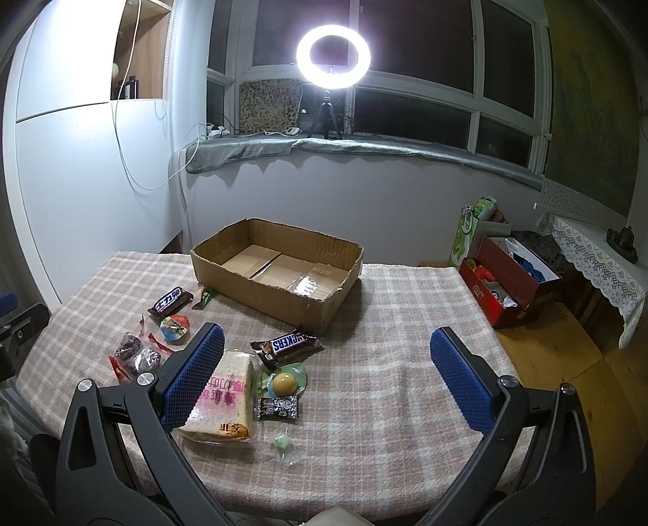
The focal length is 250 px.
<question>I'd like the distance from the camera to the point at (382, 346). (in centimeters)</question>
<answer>31.2 cm</answer>
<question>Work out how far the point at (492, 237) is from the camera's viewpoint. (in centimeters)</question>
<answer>77.9 cm</answer>
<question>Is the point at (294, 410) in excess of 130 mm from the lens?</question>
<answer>yep</answer>
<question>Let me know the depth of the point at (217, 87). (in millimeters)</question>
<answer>1114 mm</answer>
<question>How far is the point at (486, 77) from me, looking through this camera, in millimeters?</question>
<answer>1131 mm</answer>
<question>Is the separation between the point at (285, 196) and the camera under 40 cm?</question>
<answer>nope</answer>
